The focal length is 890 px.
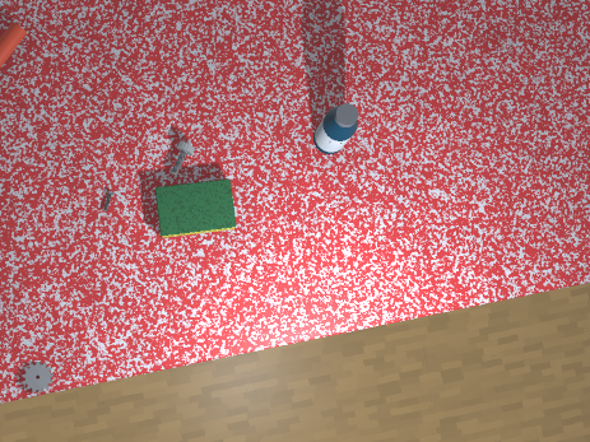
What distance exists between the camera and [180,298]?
1.250m

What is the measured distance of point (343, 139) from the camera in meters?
1.224

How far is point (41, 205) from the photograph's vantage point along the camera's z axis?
4.074 ft

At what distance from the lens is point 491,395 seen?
2020 millimetres

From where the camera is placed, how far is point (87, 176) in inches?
49.49

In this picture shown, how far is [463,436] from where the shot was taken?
1997 millimetres

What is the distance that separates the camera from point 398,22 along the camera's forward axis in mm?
1359

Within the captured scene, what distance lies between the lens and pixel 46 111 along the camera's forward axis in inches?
49.72

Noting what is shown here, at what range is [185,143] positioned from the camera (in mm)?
1261
